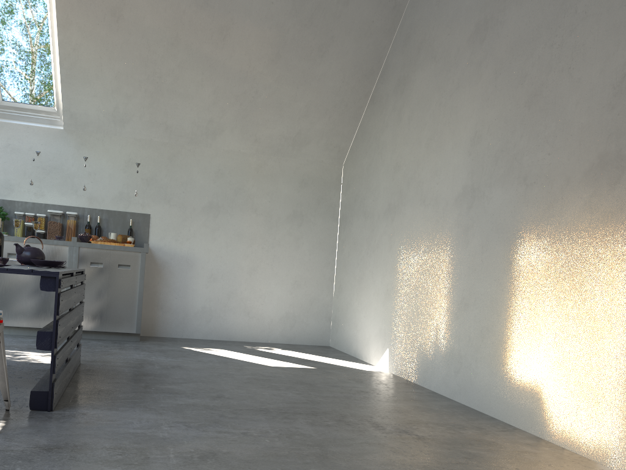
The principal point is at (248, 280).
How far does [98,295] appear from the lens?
5.84 m

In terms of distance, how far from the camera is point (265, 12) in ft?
17.8

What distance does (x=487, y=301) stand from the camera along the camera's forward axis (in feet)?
12.8

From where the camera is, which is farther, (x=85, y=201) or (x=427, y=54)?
(x=85, y=201)

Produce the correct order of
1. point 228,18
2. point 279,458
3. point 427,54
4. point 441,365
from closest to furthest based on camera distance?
point 279,458 → point 441,365 → point 427,54 → point 228,18

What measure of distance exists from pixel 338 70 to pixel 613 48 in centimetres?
330

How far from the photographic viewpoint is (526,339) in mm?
3497

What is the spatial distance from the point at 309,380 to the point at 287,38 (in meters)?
3.56

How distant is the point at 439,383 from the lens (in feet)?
14.6

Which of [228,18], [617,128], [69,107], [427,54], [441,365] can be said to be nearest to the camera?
[617,128]

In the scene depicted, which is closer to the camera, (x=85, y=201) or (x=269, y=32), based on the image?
(x=269, y=32)

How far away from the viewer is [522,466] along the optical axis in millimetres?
2740

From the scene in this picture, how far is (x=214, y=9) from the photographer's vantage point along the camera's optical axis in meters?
5.35

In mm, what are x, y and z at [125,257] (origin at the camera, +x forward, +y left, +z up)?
(5881, 1332, 250)

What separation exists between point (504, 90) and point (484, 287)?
56.7 inches

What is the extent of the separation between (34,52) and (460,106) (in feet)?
14.2

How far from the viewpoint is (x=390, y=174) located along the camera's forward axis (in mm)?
5569

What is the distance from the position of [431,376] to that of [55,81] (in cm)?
494

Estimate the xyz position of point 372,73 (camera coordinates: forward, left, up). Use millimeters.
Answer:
(5999, -1434, 2319)

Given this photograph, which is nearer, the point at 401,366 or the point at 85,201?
the point at 401,366

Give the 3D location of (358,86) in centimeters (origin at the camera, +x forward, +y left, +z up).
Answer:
(611, -130, 221)

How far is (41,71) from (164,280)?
268 centimetres

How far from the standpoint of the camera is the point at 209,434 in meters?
2.85
